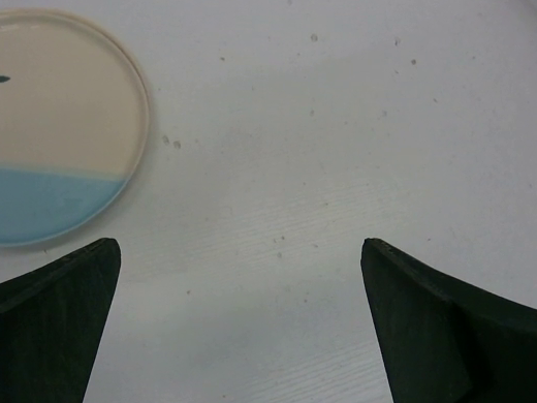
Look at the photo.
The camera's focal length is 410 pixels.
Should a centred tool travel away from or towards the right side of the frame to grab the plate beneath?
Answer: Away from
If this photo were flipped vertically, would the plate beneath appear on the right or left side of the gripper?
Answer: Left
